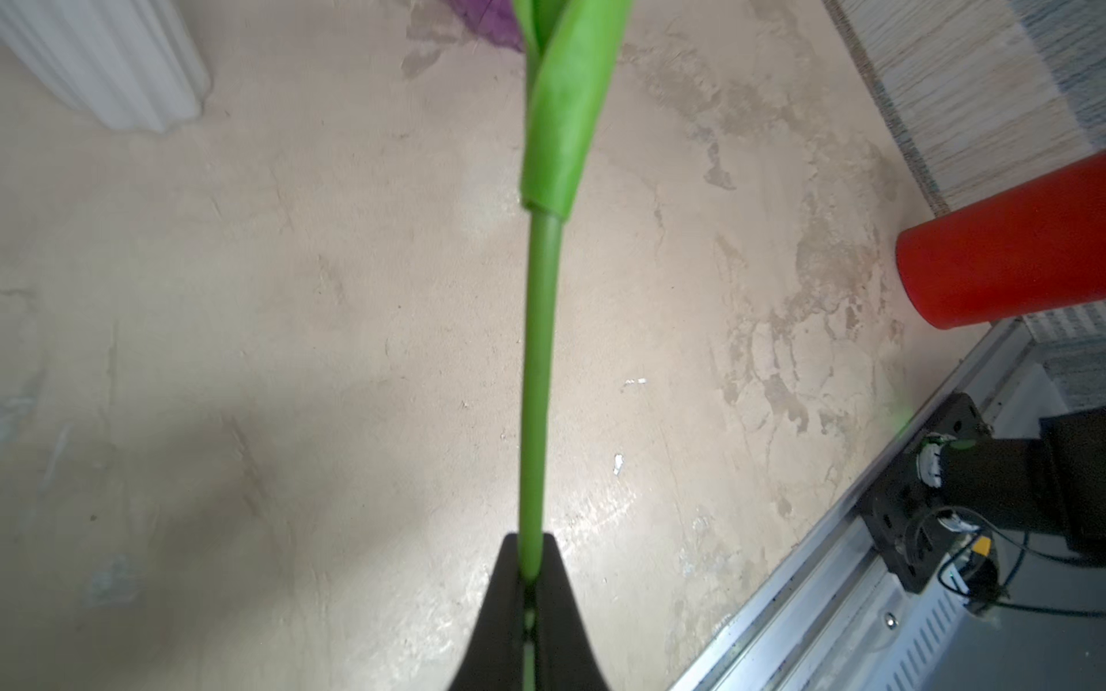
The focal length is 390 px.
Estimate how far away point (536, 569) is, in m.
0.078
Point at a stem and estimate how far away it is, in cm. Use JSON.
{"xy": [543, 224], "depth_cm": 6.1}
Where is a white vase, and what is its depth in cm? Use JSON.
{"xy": [109, 53], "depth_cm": 14.9}
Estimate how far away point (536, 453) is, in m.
0.075
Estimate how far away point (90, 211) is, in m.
0.169
